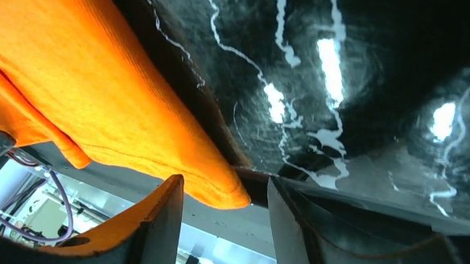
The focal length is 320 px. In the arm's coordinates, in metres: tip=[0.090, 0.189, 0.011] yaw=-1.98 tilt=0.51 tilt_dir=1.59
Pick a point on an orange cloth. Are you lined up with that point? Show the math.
Orange cloth: at (61, 72)
Where the gripper would land: (224, 180)
Offset right in the picture ≈ -0.068 m
Offset up in the picture ≈ 0.046 m
Picture right, in the arm's axes = (cos(yaw), sin(yaw)) = (cos(-1.98), sin(-1.98)) = (-0.398, -0.917)
Picture up, in the arm's axes = (-sin(yaw), cos(yaw)) = (0.917, -0.398)
Move = offset right × picture right + offset up × picture up = -0.068 × (-0.398, -0.917) + 0.046 × (0.917, -0.398) = (0.069, 0.044) m
New position = tip + move = (0.090, 0.189) + (0.069, 0.044) = (0.159, 0.233) m
Distance to move = √(0.069² + 0.044²) = 0.082 m
Lined up (within 0.02 m)? 0.082 ≥ 0.02, so no
